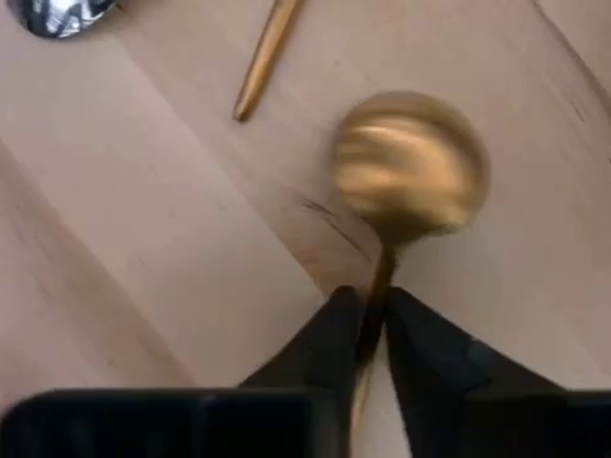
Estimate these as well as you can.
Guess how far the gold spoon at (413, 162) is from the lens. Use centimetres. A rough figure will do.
9cm or so.
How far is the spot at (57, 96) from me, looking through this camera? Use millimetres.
109mm or so.
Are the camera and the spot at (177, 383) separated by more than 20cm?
No
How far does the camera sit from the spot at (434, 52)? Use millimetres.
105mm, roughly.
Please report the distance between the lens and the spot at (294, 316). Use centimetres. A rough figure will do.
The depth is 11cm.
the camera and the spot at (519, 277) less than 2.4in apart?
No
